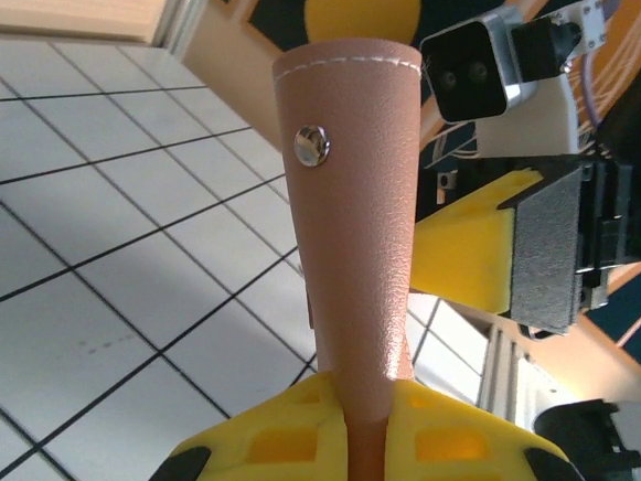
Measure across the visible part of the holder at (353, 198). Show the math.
Actual span ≈ 6.3 cm
Opposite edges: (346, 39), (346, 428)
Span in pixels = 428 − 39 = 389 px
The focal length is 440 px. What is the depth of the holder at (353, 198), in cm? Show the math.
Distance from the camera = focal length × actual span / span in pixels = 440 × 6.3 / 389 = 7.1 cm
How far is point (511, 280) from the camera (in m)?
0.139
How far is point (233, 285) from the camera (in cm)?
44.2
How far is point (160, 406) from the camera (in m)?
0.318
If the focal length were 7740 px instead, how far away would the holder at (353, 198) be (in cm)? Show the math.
Distance from the camera = focal length × actual span / span in pixels = 7740 × 6.3 / 389 = 125.4 cm
